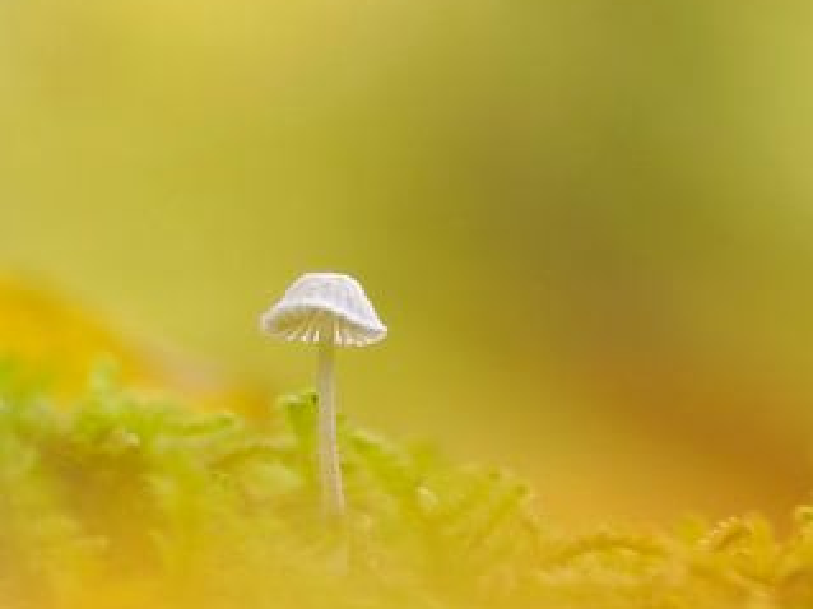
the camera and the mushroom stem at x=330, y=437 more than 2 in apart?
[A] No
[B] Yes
[B] Yes

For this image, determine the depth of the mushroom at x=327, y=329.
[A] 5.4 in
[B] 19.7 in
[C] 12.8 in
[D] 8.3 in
[A] 5.4 in

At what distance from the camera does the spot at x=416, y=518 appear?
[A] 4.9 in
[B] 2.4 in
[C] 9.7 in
[A] 4.9 in

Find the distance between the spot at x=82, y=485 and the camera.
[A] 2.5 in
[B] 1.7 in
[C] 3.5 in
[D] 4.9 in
[D] 4.9 in

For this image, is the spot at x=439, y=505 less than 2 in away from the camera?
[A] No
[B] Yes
[A] No

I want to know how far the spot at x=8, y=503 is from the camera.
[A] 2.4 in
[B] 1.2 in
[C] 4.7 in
[C] 4.7 in

